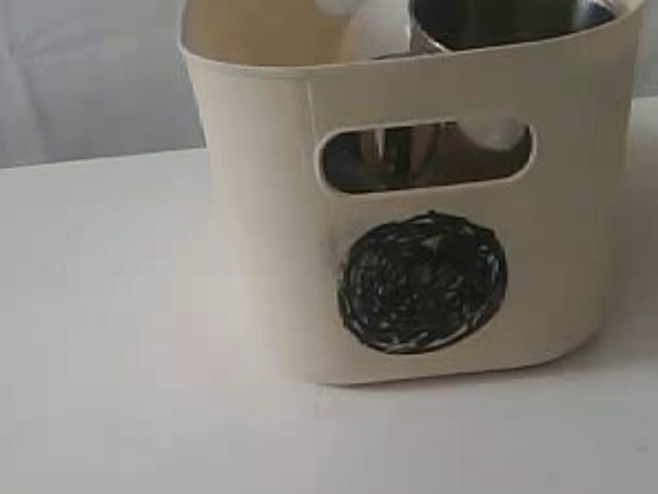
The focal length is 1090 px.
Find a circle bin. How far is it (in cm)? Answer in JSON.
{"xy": [262, 222], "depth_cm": 40.8}
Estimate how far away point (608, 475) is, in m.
0.413
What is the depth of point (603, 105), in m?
0.387
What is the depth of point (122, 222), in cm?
63.7
